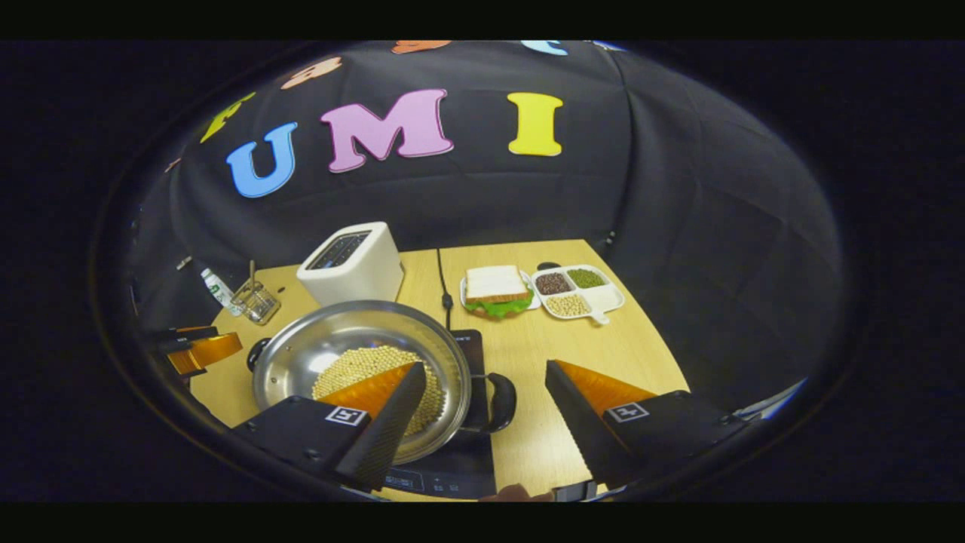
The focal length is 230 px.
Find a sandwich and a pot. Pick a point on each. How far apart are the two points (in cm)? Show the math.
Sandwich: pixel (497, 291), depth ≈ 33.2 cm
Pot: pixel (353, 325), depth ≈ 25.3 cm
Offset in the image plane ≈ 19.4 cm
Depth offset = 33.2 - 25.3 = 7.9 cm
Distance = sqrt(offset in the image plane^2 + depth offset^2) = sqrt(19.4^2 + 7.9^2) = 20.9 cm
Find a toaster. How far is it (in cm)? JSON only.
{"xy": [350, 270], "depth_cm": 27.4}
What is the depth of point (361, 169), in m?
0.477
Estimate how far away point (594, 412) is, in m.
0.074
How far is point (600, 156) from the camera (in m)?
0.520
